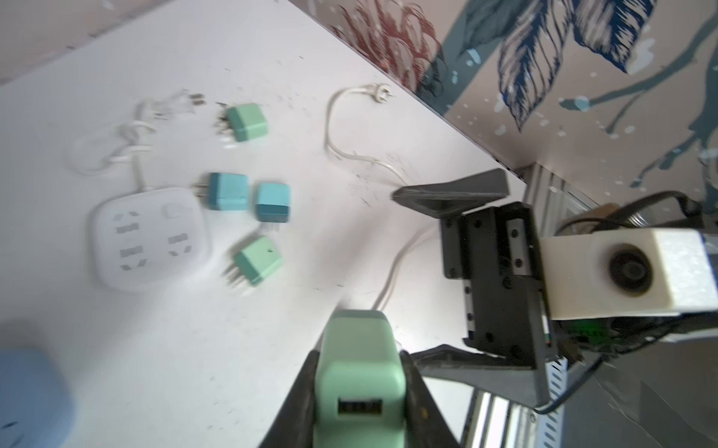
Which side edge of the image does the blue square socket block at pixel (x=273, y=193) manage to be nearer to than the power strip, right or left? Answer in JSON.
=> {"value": "right"}
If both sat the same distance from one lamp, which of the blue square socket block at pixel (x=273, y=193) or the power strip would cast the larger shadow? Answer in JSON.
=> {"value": "the power strip"}
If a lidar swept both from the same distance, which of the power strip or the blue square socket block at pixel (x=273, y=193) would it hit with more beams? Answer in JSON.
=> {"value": "the power strip"}
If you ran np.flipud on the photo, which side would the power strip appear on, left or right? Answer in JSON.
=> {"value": "left"}
